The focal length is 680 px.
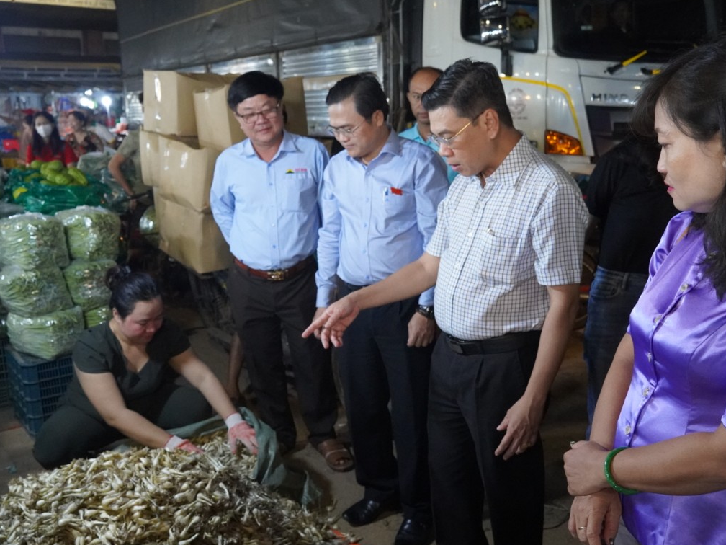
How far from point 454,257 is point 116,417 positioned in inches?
71.5

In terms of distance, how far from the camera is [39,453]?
10.5 ft

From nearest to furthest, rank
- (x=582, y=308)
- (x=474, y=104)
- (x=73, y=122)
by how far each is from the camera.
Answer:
(x=474, y=104) < (x=582, y=308) < (x=73, y=122)

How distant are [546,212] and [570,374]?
9.74 ft

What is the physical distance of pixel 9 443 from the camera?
3949mm

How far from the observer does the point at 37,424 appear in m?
3.96

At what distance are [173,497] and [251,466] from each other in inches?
35.6

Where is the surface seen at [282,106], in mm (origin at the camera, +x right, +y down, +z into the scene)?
(-437, -902, 3727)

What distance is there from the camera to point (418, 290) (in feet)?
7.93

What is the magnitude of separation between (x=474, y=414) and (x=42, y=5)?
12.7 m

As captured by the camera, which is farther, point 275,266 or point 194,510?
point 275,266

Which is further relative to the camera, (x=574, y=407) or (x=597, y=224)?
(x=574, y=407)

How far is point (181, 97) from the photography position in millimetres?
4622

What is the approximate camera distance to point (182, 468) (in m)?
2.33

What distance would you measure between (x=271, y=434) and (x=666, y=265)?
2.22 m

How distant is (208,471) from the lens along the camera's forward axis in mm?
2354

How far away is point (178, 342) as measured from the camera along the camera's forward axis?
3.36 meters

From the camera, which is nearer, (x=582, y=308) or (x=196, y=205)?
(x=196, y=205)

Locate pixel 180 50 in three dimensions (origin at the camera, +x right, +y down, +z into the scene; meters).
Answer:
(-2.22, -2.70, 8.33)

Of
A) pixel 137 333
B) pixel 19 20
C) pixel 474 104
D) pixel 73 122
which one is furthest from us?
pixel 19 20

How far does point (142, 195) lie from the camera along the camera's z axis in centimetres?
627

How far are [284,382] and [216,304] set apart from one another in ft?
6.06

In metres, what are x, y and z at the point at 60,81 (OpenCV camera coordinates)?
(-6.50, -4.09, 14.76)
